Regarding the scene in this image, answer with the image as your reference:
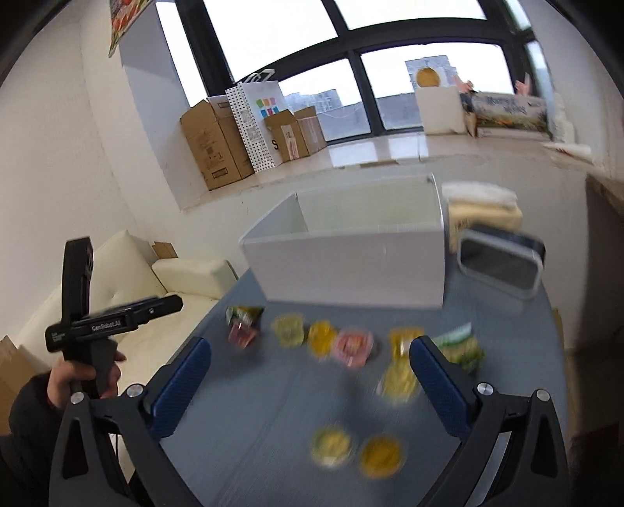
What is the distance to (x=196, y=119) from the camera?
77.6 centimetres

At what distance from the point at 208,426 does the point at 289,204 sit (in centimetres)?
41.8

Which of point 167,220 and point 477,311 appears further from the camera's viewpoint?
point 167,220

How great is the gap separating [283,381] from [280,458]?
0.328 ft

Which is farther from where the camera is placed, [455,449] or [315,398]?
[315,398]

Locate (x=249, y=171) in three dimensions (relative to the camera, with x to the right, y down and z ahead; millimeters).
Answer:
(-242, -414, 923)

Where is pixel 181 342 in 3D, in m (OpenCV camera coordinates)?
(-0.477, 0.274, 0.785)

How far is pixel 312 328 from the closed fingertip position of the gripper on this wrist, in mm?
169

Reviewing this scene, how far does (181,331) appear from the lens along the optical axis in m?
0.843

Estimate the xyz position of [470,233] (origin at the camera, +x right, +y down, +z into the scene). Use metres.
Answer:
(0.224, -0.050, 0.272)

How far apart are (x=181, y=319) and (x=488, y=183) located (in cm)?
114.1

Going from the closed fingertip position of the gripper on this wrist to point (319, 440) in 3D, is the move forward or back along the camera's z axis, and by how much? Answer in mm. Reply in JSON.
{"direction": "forward", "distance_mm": 66}

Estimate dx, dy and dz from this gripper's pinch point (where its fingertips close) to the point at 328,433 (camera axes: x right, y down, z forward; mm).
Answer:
(20, 127, 71)

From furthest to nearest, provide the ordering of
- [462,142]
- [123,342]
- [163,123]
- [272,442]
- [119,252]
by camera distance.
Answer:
[119,252]
[123,342]
[163,123]
[462,142]
[272,442]

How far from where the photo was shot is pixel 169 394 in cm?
6.7

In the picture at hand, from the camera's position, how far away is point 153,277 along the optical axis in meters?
1.163

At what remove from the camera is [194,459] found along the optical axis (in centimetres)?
19.4

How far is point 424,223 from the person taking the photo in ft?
1.350

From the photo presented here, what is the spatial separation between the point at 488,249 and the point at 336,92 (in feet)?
3.282

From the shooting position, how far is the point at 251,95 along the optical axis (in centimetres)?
75.2

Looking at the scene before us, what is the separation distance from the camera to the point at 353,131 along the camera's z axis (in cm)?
96.2

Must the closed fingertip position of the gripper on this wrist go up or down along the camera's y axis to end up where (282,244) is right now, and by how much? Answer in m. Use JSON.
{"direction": "up", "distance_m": 0.070}

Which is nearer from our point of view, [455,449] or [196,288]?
[455,449]

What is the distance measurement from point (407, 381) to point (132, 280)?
134.3 cm

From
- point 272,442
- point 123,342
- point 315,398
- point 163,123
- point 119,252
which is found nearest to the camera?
point 272,442

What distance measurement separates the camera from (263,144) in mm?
847
